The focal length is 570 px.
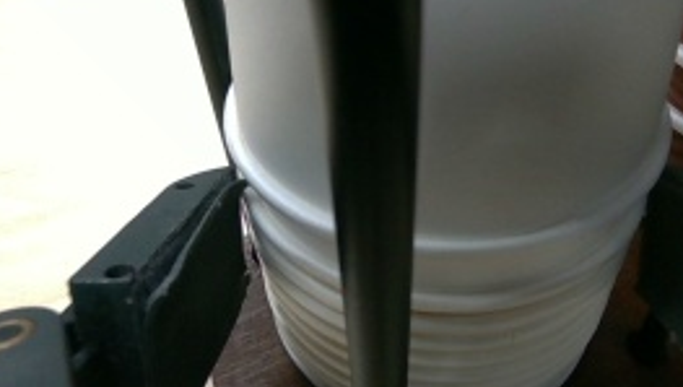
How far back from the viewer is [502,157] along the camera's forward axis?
2.23 inches

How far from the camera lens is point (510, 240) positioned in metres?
0.06

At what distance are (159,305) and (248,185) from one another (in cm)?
2.2

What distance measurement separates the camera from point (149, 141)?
204 mm

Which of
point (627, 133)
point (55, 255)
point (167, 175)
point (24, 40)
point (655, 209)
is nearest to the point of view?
point (627, 133)

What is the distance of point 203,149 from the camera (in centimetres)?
19.9

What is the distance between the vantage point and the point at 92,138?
0.21 meters

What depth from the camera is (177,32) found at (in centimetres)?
26.0

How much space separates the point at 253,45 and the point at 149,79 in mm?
186

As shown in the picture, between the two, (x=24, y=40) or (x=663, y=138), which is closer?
(x=663, y=138)

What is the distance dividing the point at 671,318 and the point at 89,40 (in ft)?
0.84

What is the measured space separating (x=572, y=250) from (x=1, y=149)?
205 millimetres

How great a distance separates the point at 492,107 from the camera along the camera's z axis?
0.05 metres

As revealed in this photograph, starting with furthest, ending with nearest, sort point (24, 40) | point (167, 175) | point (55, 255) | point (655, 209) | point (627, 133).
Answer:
point (24, 40)
point (167, 175)
point (55, 255)
point (655, 209)
point (627, 133)

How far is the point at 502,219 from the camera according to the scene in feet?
0.20

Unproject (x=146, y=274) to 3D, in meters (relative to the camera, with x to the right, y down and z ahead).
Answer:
(-0.022, 0.009, 0.068)

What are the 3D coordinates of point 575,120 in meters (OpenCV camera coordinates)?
(0.024, -0.007, 0.055)

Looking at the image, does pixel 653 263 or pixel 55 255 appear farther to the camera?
pixel 55 255

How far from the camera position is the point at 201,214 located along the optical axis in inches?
3.21

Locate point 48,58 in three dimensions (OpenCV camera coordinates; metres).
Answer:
(-0.125, -0.058, 0.251)

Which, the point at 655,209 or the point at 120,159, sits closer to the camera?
the point at 655,209

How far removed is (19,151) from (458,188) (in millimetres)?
192

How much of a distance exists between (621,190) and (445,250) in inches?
0.96
